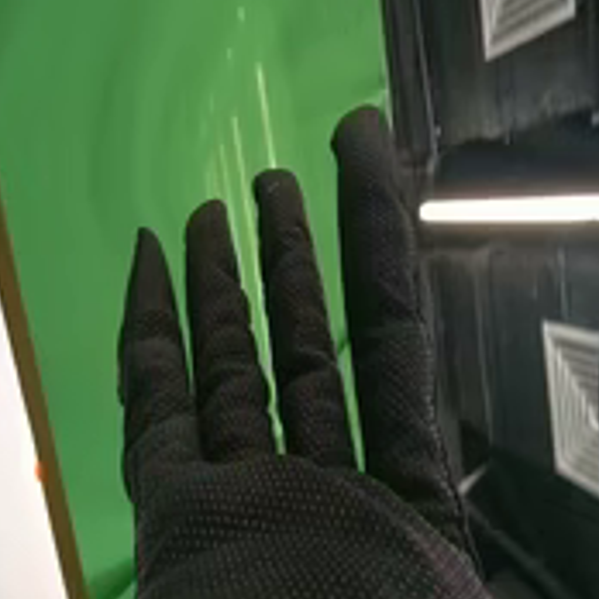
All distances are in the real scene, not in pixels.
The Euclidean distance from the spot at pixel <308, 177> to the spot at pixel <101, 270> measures seventy-one centimetres.
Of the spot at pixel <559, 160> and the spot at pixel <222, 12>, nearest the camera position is the spot at pixel <222, 12>.
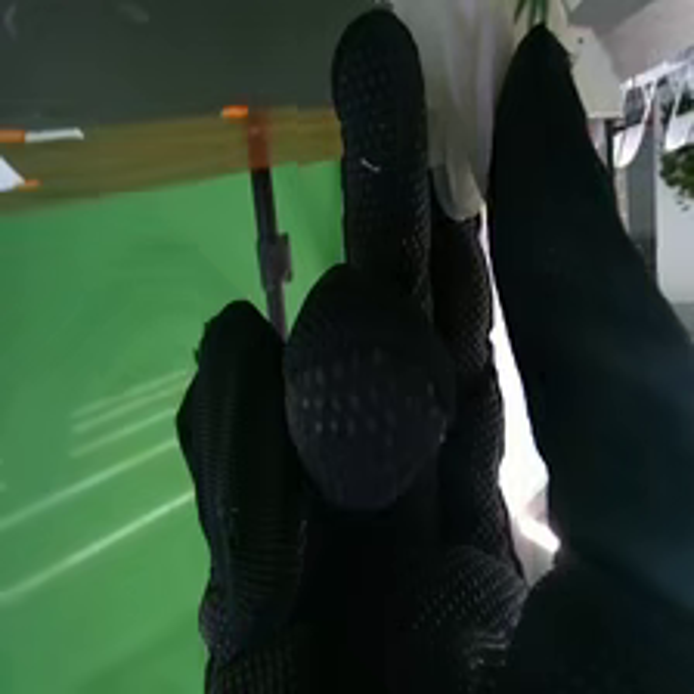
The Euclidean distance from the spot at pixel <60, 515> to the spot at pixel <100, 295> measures thirty-six centimetres.
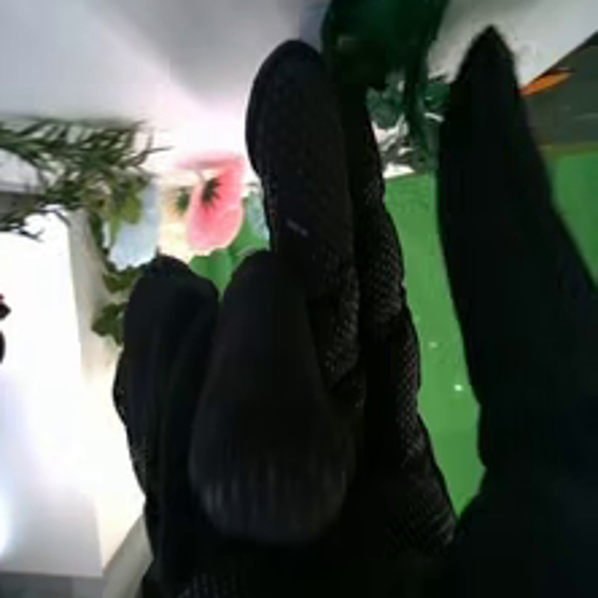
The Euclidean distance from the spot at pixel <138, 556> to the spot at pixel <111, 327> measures one hundred thirty-one centimetres.
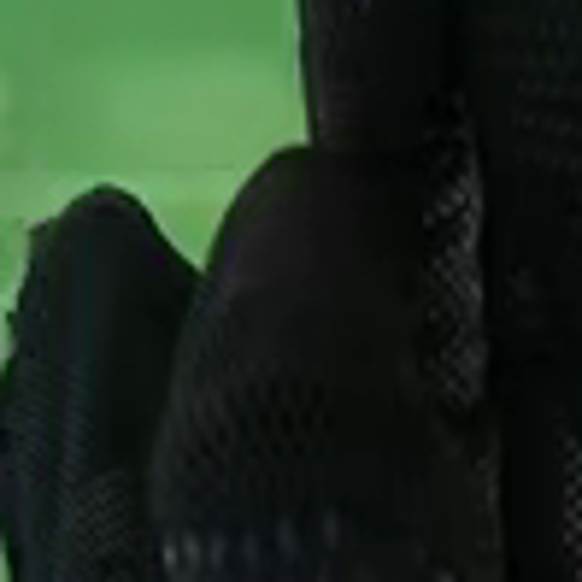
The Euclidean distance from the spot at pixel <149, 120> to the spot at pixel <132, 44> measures eight centimetres.
